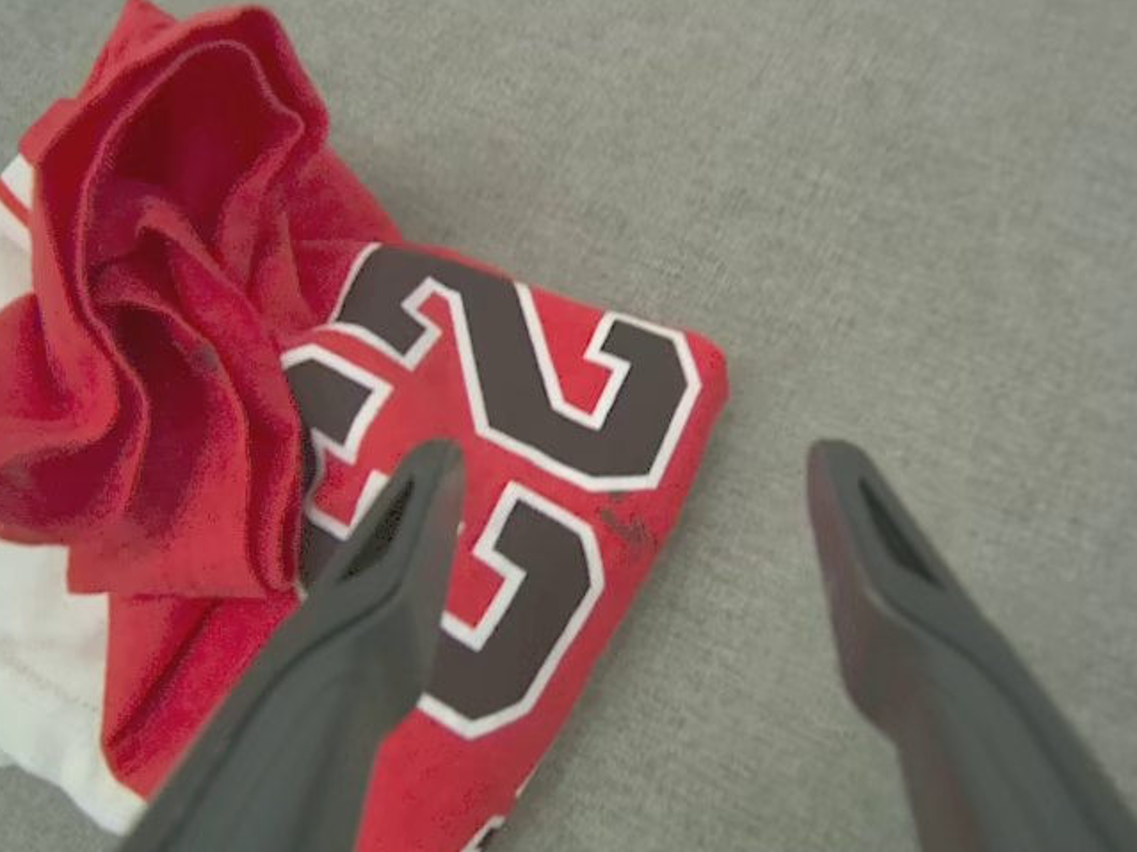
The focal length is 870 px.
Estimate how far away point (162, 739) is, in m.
0.171
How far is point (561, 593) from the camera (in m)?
0.165
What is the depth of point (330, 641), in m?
0.079
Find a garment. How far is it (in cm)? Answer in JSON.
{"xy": [152, 431], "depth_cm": 15.6}
